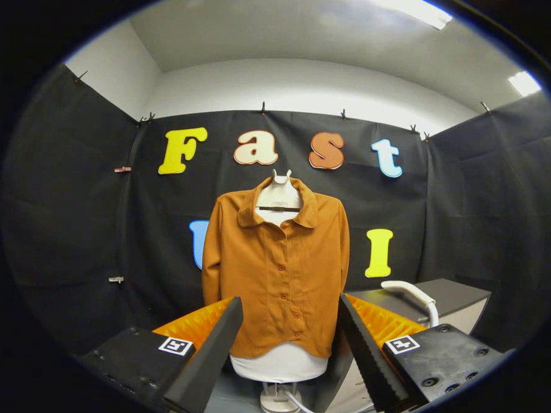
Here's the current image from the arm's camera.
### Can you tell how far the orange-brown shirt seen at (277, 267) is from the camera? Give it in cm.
Looks like 52.9 cm.

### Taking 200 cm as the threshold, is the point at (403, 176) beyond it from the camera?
no

